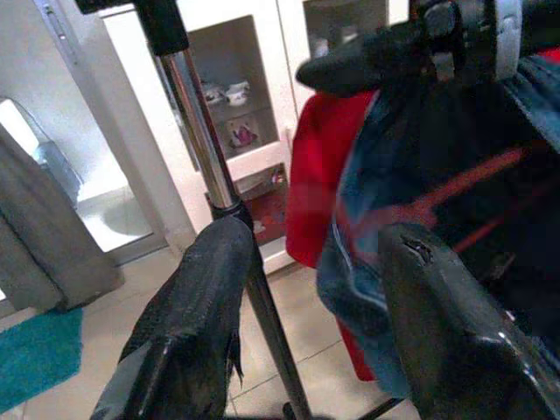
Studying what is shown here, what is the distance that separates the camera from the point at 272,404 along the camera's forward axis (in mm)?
910

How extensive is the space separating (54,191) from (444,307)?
48.67 inches

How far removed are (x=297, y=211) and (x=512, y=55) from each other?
360 mm

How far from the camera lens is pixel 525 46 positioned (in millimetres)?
175

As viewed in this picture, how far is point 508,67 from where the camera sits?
0.574ft

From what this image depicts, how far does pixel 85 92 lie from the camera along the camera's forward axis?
111.0cm

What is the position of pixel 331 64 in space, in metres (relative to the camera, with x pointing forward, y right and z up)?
(0.200, 0.026, 0.082)

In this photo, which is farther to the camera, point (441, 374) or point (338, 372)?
point (338, 372)

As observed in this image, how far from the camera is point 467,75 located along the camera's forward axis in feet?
0.595

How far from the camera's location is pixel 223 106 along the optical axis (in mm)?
944

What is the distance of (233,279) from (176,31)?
0.186m

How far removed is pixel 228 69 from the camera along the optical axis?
908mm

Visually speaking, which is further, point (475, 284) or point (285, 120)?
point (285, 120)

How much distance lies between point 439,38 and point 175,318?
0.180 meters

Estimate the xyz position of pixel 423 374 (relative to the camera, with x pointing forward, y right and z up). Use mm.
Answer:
(73, 28, -33)

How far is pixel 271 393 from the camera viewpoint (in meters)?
0.933

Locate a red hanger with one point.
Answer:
(455, 187)

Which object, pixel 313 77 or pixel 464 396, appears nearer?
pixel 464 396
